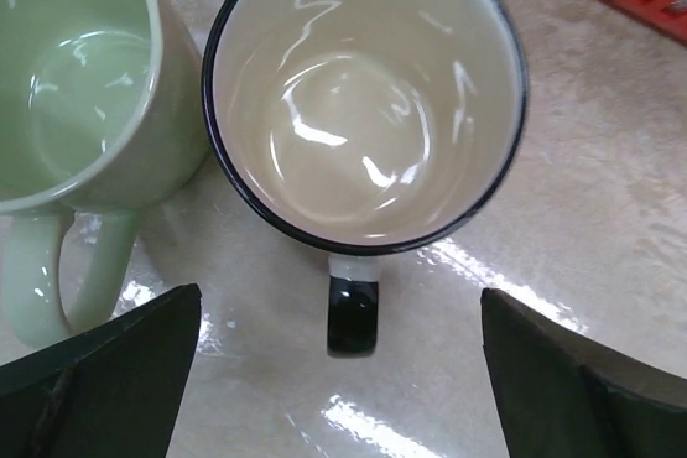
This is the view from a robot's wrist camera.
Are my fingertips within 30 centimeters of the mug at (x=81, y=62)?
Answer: yes
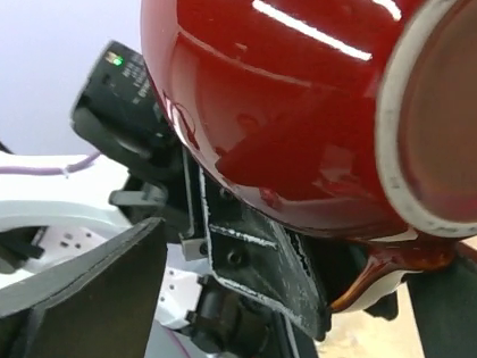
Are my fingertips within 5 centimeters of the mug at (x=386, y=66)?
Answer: no
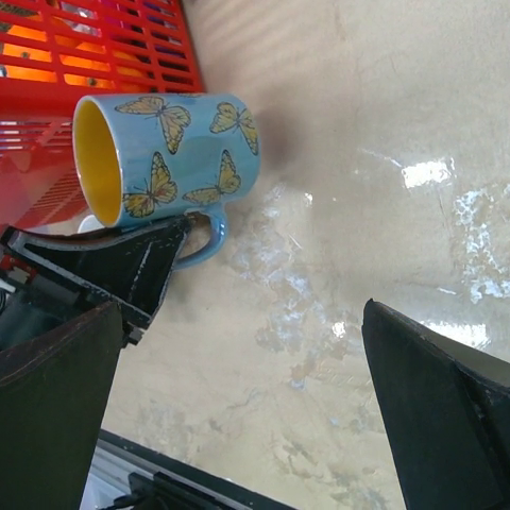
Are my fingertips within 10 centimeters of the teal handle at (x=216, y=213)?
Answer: no
